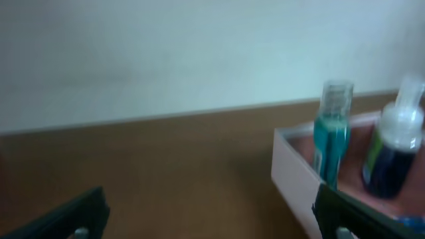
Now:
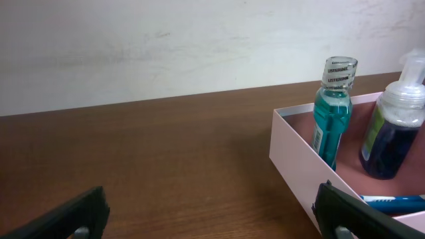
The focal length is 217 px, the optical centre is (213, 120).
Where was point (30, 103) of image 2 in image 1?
[39, 120]
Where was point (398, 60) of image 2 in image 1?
[398, 78]
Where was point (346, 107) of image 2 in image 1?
[344, 129]
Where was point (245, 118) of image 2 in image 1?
[247, 136]
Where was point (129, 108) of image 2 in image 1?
[134, 125]
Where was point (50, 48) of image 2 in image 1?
[60, 68]
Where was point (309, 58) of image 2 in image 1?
[309, 77]
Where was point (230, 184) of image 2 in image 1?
[232, 204]
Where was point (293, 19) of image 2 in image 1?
[294, 40]
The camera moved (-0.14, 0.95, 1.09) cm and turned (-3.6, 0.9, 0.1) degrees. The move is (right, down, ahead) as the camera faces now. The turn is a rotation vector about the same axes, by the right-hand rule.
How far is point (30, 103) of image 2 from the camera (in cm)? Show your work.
Match in image 1: (39, 120)
Lens distortion: small
Corrected for the turn = (39, 120) rotated by (3.6, -0.9, -0.1) degrees = (33, 107)
Parallax in y = 107 − 103 = 4 px, too small to triangulate
Depth by eye ≈ 59.2 cm
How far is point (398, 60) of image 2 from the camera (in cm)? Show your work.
Match in image 1: (398, 78)
Lens distortion: small
Corrected for the turn = (398, 78) rotated by (3.6, -0.9, -0.1) degrees = (395, 64)
Parallax in y = 64 − 60 = 4 px, too small to triangulate
Depth by eye ≈ 65.5 cm
